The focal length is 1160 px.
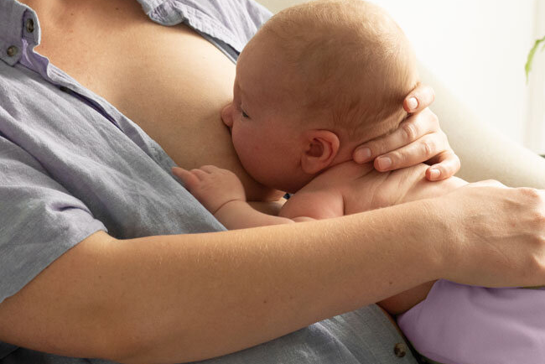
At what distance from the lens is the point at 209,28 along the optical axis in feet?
5.17

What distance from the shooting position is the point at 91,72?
145cm

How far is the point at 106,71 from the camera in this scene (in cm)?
147

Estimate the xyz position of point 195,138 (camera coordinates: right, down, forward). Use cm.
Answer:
(-9, -5, 142)

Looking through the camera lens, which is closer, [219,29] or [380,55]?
[380,55]

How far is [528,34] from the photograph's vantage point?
10.1ft

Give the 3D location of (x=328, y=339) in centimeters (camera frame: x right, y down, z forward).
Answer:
(6, 17, 127)

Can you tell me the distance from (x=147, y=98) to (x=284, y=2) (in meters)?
0.51

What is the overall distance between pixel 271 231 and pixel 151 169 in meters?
0.19

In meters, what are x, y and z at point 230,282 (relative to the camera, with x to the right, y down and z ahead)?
(-0.04, 0.10, 1.18)

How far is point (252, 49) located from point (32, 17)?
0.26 meters

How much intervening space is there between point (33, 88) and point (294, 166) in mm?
314

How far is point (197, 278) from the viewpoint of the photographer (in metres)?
1.18

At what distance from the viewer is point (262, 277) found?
1184 mm

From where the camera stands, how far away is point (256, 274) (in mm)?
1184

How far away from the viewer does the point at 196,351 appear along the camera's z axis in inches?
47.4

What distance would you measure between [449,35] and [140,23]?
1459mm

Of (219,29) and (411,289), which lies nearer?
(411,289)

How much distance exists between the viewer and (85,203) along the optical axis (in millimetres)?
1297

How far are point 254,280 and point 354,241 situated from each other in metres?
0.11
